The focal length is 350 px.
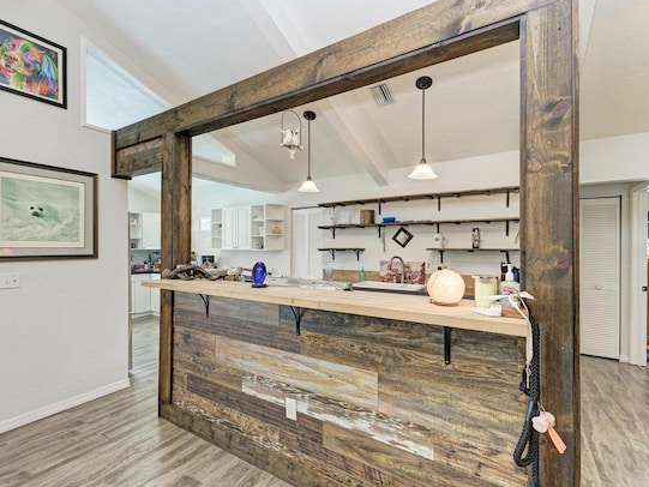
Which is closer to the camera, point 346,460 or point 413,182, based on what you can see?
point 346,460

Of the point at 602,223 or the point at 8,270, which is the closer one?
the point at 8,270

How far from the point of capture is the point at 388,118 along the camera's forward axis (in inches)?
154

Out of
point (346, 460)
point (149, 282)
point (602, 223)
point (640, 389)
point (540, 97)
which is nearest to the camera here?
point (540, 97)

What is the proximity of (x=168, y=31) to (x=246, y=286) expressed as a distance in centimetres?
251

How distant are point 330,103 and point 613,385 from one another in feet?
13.3

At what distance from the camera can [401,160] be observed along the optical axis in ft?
15.5

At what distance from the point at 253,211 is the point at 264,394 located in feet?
13.3

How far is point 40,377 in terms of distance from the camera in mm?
2789

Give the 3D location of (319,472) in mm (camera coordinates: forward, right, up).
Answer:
(2009, -32, -1312)

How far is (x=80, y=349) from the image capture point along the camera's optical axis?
307 centimetres

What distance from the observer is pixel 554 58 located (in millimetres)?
1409

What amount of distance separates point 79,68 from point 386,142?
3278mm

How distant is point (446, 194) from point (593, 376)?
2.53 meters

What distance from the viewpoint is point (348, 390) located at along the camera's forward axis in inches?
76.4

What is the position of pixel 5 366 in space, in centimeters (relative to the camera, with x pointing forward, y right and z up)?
(260, -248, -96)

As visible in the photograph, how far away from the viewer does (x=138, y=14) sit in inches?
118

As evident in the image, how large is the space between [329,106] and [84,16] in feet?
7.75

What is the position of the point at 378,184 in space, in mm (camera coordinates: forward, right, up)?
(4992, 750, 839)

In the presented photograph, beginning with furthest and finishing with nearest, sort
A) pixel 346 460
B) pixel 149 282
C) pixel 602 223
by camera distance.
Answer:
1. pixel 602 223
2. pixel 149 282
3. pixel 346 460

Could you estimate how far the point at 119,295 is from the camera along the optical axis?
3408 millimetres

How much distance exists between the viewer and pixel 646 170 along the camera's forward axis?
3.58 m

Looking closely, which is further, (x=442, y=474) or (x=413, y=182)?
(x=413, y=182)
